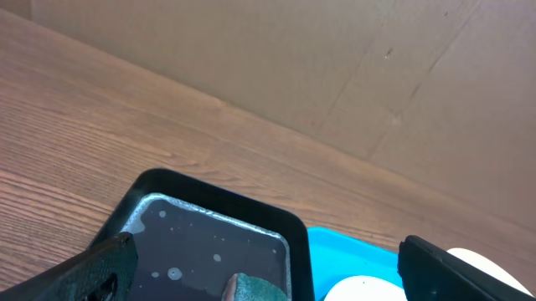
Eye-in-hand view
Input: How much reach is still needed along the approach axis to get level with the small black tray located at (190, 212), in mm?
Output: I'd say 169 millimetres.
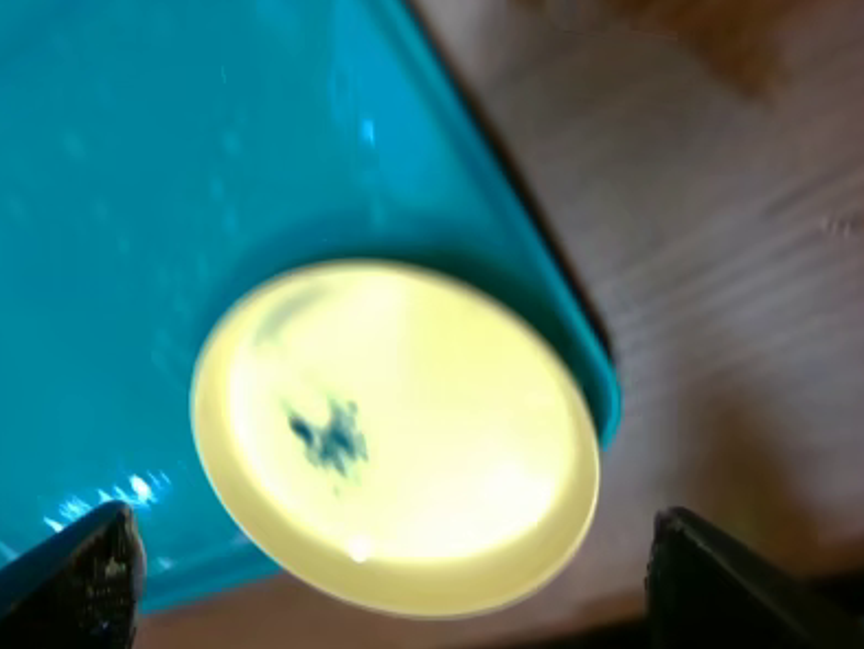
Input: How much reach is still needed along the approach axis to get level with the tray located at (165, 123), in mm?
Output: I'd say 222 millimetres.
